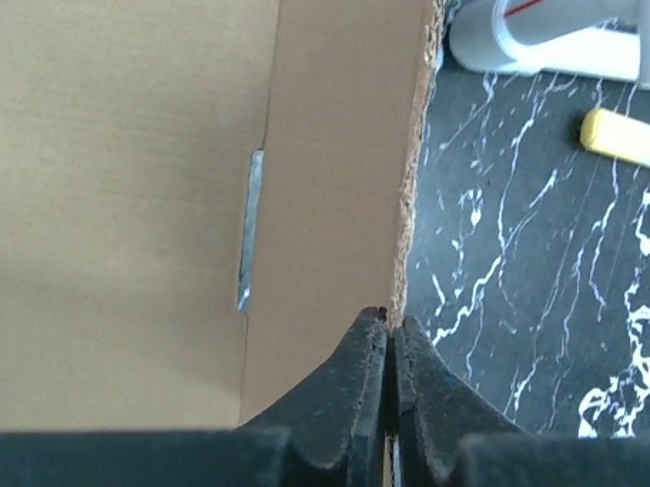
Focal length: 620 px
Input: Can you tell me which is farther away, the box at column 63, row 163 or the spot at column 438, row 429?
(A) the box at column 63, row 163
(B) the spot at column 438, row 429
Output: (A)
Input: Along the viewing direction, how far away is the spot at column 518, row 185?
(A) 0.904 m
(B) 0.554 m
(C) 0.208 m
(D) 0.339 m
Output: (D)
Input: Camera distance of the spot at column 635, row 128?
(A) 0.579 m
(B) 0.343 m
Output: (B)
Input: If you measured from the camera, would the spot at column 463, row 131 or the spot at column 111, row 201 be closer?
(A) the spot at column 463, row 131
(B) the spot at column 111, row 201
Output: (B)
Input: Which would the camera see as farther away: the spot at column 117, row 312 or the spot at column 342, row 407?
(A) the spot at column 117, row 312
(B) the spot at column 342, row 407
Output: (A)
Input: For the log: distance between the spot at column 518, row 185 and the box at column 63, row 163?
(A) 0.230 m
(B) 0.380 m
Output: (A)
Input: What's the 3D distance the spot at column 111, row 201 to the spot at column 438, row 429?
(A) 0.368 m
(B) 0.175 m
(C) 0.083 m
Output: (B)
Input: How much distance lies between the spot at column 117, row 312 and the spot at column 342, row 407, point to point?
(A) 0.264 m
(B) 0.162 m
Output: (B)
